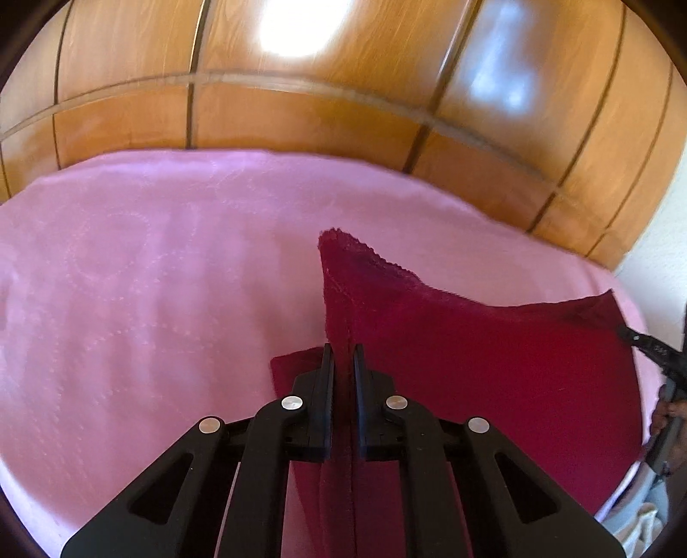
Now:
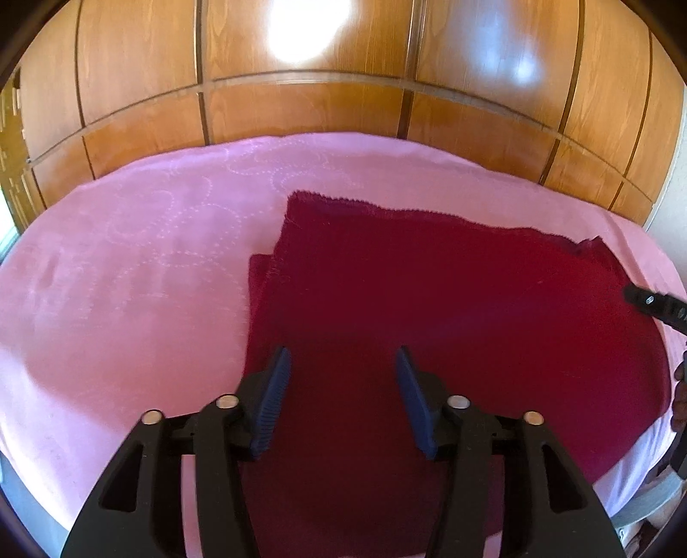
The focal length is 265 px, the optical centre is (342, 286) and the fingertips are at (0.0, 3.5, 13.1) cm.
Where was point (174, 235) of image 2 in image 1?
[154, 293]
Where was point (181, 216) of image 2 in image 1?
[161, 262]
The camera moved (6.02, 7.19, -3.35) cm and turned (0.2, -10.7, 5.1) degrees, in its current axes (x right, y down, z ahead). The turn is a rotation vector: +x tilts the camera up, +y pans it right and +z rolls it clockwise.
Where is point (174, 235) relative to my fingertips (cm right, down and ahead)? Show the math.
In image 1: (154, 293)
Lens distortion: too large to triangulate
Estimated depth ≈ 23.1 cm
Right of the camera ≈ -17.4 cm
Down from the camera ≈ -5.4 cm
Offset = (right, down, depth) - fingertips = (-17.4, -5.4, 23.1) - (0.0, 3.5, 13.1) = (-17.4, -8.9, 10.0) cm
Between the fingers? no
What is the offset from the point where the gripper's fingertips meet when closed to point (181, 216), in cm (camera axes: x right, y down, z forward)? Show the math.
In image 1: (161, 262)
Lens distortion: too large to triangulate
Estimated depth ≈ 25.2 cm
Right of the camera ≈ -18.2 cm
Down from the camera ≈ -8.0 cm
Offset = (right, down, depth) - fingertips = (-18.2, -8.0, 25.2) - (0.0, 3.5, 13.1) = (-18.2, -11.5, 12.1) cm
Between the fingers? no
